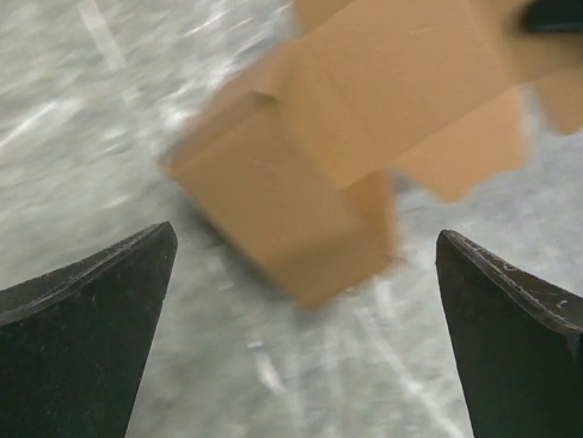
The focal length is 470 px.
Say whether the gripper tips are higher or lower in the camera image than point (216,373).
Higher
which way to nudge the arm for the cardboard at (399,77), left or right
Right
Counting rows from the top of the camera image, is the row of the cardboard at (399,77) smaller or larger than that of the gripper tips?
Smaller
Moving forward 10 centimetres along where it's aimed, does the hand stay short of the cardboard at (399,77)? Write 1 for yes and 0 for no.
1
